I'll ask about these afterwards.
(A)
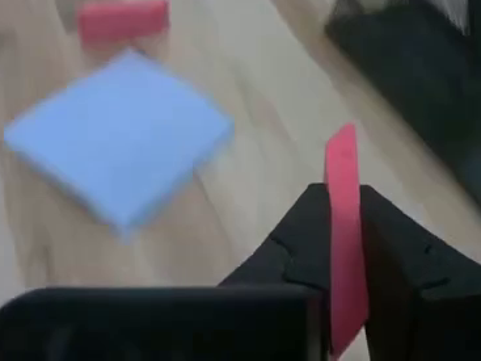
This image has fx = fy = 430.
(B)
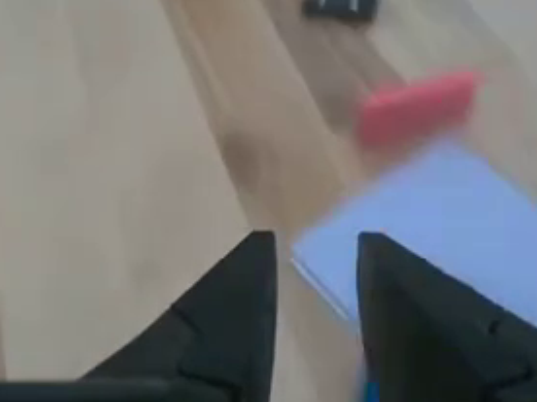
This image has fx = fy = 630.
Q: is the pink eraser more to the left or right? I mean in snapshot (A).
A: left
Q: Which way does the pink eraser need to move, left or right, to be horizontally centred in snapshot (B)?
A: left
